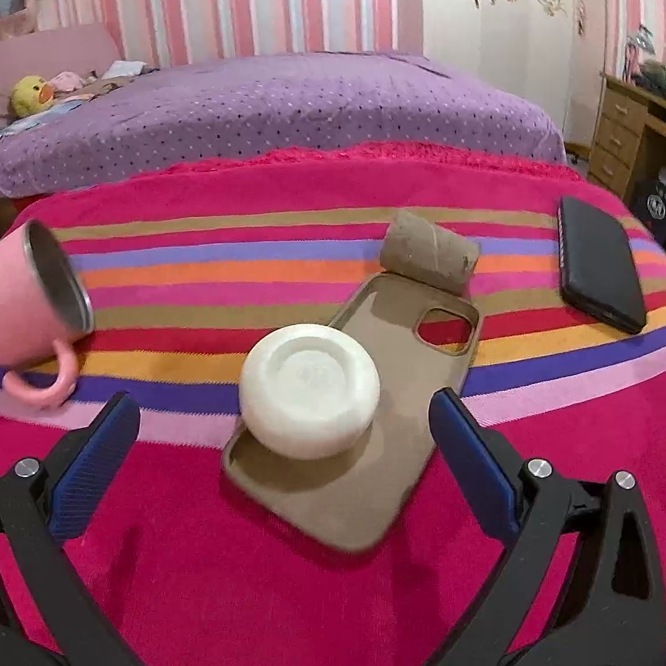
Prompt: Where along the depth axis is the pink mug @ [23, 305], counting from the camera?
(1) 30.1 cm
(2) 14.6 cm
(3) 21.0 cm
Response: 2

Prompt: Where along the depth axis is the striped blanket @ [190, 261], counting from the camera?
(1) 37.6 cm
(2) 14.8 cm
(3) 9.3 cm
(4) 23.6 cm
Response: 4

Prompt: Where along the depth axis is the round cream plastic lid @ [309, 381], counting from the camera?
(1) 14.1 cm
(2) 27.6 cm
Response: 1

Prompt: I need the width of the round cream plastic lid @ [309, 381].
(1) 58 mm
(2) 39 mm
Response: 1

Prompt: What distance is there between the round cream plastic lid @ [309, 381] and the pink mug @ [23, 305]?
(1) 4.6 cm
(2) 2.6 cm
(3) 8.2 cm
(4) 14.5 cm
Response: 4

